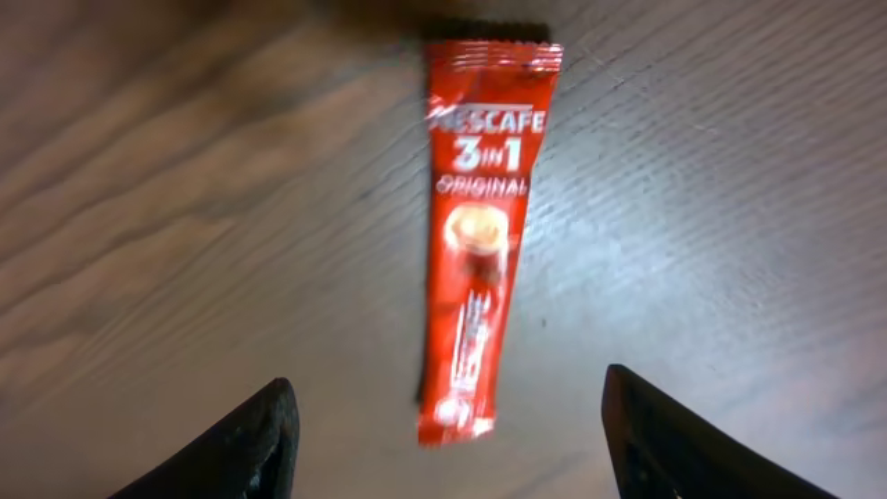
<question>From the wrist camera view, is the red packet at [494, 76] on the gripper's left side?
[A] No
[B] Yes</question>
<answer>A</answer>
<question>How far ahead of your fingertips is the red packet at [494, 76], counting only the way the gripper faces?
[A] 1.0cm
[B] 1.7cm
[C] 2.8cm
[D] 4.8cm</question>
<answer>D</answer>
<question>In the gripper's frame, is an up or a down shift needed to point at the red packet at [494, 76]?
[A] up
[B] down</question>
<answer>A</answer>
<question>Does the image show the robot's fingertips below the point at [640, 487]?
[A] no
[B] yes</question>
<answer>A</answer>
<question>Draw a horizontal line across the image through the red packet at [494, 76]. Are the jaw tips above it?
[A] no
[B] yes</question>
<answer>A</answer>
